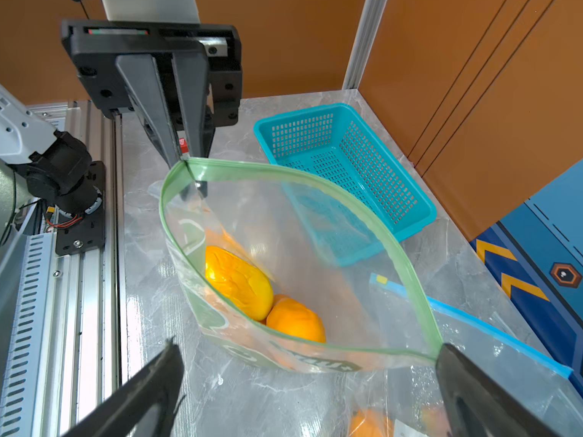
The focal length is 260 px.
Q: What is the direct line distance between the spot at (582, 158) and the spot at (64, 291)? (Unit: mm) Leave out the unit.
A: 867
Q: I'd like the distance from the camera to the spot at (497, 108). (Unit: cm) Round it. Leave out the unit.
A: 48
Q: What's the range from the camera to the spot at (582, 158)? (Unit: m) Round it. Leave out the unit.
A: 0.38
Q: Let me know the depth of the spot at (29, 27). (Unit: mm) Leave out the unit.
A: 558
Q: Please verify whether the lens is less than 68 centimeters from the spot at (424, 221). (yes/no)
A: Yes.
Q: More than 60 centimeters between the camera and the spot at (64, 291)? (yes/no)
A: No.
